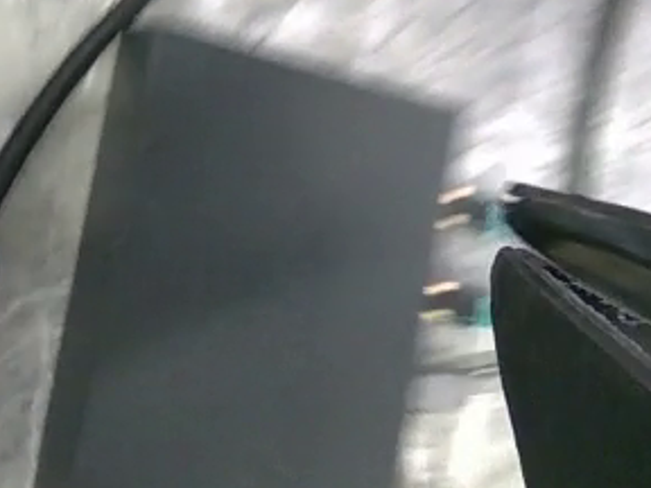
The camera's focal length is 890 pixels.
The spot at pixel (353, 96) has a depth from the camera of 23.2 cm.
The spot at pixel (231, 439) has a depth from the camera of 22.5 cm.
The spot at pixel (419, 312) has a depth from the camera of 25.6 cm.
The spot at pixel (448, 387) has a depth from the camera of 30.2 cm.
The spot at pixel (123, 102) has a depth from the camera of 20.6 cm.
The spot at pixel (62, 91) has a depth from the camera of 20.8 cm.
